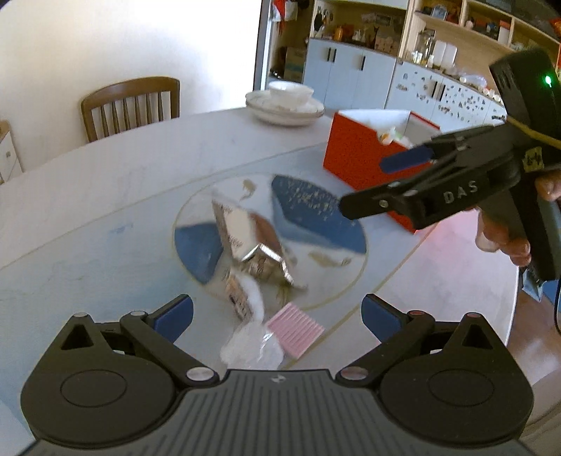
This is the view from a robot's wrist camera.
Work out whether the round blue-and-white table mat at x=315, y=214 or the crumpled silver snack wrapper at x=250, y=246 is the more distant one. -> The round blue-and-white table mat
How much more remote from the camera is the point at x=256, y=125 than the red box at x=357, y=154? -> Around 190 mm
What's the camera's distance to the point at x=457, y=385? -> Around 45 mm
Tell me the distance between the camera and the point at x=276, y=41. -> Around 2538 mm
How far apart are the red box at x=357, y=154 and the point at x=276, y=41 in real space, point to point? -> Around 3066 mm
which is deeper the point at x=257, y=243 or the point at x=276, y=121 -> The point at x=276, y=121
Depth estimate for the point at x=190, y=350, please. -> Around 204 mm
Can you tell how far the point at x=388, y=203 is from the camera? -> Around 150 mm
